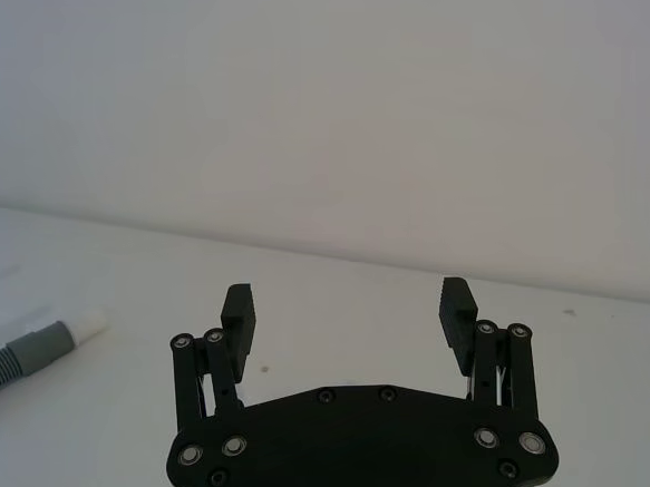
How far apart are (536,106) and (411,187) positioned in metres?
0.131

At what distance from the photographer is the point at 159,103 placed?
0.464 meters

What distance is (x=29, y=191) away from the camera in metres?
0.570

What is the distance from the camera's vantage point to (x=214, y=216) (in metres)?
0.516

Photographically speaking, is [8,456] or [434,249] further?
[434,249]

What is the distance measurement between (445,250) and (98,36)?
16.45 inches

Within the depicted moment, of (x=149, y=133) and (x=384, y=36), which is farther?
(x=149, y=133)

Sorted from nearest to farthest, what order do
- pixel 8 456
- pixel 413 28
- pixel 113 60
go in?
1. pixel 8 456
2. pixel 413 28
3. pixel 113 60

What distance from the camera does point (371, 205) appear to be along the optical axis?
0.455 metres

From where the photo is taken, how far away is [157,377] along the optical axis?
30.9 cm

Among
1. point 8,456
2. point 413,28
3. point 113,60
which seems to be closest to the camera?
point 8,456

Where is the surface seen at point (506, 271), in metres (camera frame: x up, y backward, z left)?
(-0.029, -0.451, -0.188)

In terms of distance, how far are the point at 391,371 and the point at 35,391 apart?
0.246 metres

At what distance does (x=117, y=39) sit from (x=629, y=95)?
1.556ft

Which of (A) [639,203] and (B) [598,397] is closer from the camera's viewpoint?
(B) [598,397]

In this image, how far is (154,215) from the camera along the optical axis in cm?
54.0

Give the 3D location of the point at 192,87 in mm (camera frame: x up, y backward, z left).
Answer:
(159, -445, 135)

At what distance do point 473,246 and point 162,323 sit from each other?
1.001 feet

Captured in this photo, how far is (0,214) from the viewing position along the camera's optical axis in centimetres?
53.5

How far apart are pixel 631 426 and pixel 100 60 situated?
1.861 ft

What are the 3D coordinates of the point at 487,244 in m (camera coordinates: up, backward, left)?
(-0.001, -0.443, -0.166)

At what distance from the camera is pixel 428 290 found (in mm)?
402

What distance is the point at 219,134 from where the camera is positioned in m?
0.462
